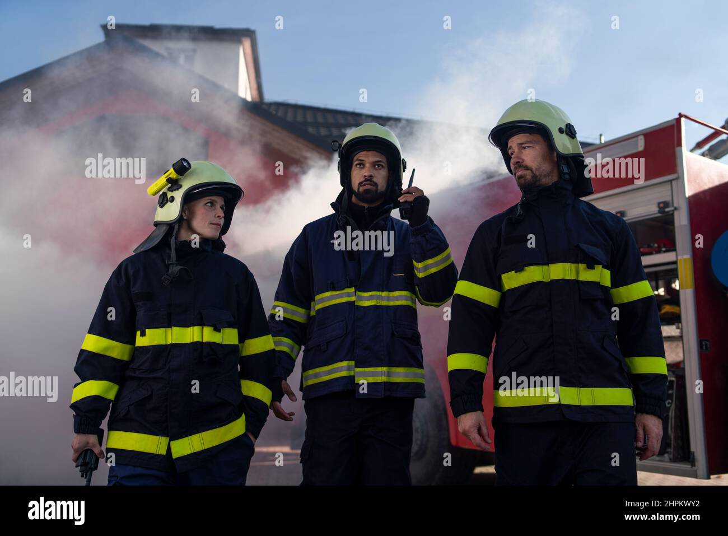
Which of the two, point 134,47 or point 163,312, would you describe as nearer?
point 163,312

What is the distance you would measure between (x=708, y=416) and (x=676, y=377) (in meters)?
0.35

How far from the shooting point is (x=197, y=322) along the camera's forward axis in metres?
2.38

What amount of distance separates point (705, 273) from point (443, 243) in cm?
228

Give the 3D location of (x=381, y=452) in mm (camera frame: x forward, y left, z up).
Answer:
(2354, -68, -737)

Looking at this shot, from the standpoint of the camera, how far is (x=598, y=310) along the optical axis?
2.18 meters

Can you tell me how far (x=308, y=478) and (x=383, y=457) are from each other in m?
0.32

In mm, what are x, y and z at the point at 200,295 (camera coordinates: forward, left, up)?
(2434, 675, -113)

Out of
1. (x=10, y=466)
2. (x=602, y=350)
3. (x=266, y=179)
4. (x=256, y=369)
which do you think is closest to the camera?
(x=602, y=350)

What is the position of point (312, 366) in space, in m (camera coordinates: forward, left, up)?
(2.55, 0.22, -0.43)

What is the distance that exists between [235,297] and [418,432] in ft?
8.74

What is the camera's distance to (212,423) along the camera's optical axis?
2.31 metres

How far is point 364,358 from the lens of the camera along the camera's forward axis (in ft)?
8.00

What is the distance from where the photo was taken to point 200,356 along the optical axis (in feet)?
7.64

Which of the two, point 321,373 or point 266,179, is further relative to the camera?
point 266,179

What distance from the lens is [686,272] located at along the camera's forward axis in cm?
379

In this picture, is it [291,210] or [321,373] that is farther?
[291,210]

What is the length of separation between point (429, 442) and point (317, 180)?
4.40m

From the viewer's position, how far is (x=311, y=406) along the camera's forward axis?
253cm

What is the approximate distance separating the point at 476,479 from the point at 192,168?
428 centimetres

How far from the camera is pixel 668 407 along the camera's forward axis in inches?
153

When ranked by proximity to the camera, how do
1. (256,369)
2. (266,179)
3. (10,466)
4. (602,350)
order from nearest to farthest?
(602,350)
(256,369)
(10,466)
(266,179)

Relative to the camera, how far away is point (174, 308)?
2.38 metres
